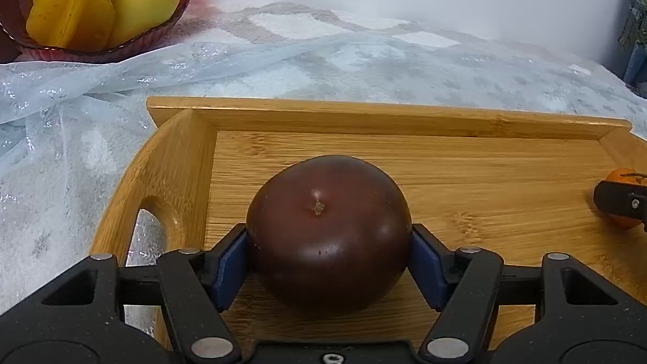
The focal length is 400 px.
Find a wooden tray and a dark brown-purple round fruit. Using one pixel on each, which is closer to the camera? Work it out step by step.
Wooden tray: pixel (506, 182), depth ≈ 23.4 cm
Dark brown-purple round fruit: pixel (329, 223), depth ≈ 12.8 cm
Depths: 12.8 < 23.4
Answer: dark brown-purple round fruit
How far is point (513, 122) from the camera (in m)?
0.27
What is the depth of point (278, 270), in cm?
12.7
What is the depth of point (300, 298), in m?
0.13
